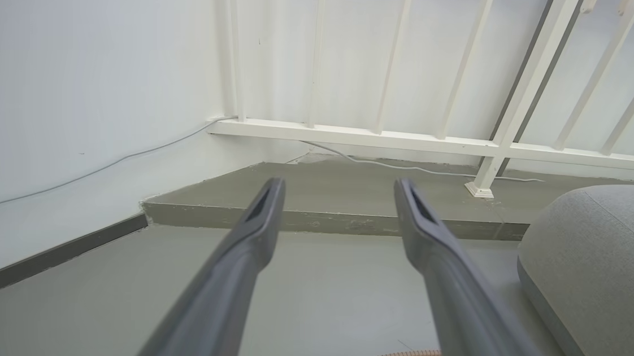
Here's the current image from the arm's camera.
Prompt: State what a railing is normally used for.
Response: It is used to keep people from falling over an edge and to give them something to hold.

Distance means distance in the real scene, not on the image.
Prompt: Can you measure the spot at pixel (329, 67) to the spot at pixel (569, 337)? Roughly is fine.
Response: 90cm

Prompt: Where along the depth axis is the white railing @ (363, 139), counting from the camera? Roughly is fine.
Response: 78cm

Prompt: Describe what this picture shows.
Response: Two dark gripper fingers reach over a grey floor toward a low grey ledge, with a white railing, white walls, a thin cable along the wall and a rounded grey object on the right.

Prompt: From this vantage point, how far off is the spot at pixel (602, 249)? Roughly is fine.
Response: 44cm

